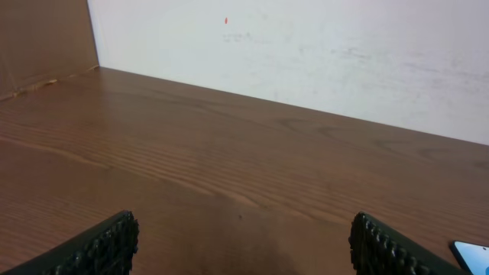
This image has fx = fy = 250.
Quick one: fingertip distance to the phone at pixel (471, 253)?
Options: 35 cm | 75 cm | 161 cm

35 cm

